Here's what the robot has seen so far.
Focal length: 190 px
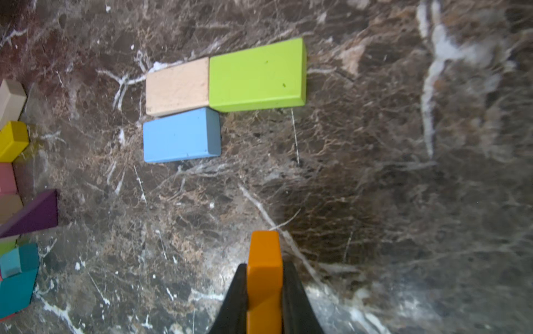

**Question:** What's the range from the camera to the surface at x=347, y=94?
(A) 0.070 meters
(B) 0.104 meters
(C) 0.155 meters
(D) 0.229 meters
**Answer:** B

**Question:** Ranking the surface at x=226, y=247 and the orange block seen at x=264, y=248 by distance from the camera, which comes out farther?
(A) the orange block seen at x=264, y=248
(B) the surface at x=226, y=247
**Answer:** B

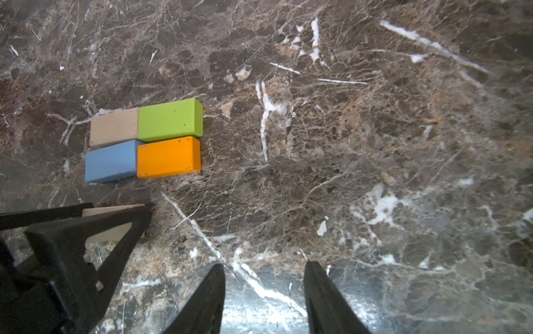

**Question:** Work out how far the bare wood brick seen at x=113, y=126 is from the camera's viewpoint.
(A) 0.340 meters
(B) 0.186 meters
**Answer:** B

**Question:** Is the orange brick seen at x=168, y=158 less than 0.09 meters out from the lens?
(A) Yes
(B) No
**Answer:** B

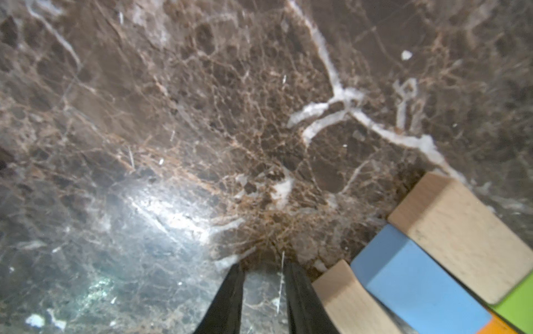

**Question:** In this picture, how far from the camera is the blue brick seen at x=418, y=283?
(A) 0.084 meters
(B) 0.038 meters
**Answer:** A

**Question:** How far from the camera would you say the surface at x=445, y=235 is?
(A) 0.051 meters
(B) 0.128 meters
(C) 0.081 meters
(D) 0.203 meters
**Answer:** C

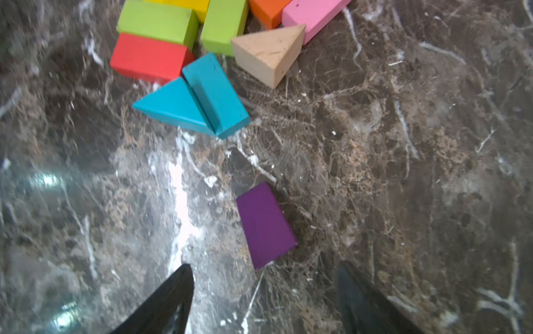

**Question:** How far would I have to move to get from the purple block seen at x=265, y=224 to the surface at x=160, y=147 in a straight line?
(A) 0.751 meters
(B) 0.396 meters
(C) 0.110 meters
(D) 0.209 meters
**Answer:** C

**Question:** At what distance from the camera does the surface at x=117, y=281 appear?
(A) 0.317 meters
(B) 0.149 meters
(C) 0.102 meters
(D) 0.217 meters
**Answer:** B

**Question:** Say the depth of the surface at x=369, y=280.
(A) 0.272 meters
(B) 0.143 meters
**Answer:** B

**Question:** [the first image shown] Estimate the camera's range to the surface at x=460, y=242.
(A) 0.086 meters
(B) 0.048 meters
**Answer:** A

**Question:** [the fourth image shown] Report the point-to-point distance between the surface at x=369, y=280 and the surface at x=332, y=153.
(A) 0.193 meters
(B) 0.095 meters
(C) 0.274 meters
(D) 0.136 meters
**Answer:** B

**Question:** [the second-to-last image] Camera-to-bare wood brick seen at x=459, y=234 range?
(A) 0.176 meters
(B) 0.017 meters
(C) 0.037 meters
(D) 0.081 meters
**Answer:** D

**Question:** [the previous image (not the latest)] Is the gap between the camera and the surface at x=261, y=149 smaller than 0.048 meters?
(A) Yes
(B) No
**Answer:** B

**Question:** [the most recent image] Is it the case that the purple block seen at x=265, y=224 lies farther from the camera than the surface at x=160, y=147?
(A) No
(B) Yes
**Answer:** A

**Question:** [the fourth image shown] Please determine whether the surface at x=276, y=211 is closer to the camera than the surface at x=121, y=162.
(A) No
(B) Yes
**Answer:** B

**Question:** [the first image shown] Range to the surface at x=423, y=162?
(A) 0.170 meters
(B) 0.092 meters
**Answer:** B

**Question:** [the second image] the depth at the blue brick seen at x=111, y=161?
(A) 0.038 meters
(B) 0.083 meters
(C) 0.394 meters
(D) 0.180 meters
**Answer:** D

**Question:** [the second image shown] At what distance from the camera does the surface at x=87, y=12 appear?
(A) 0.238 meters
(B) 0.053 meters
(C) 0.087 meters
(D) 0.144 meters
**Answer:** A

